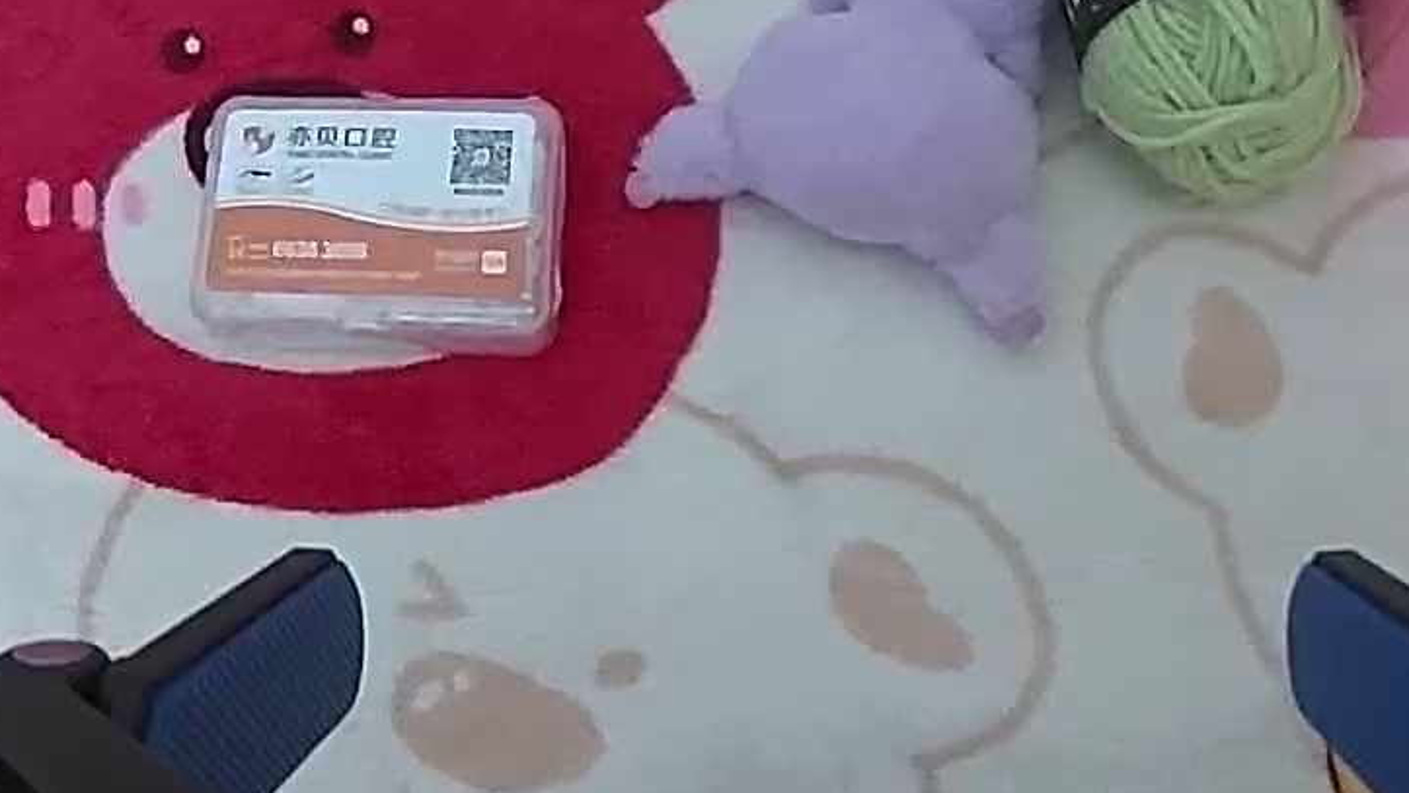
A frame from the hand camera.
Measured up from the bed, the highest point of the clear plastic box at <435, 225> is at 2.4 cm.
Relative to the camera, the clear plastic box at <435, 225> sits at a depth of 33.6 cm.
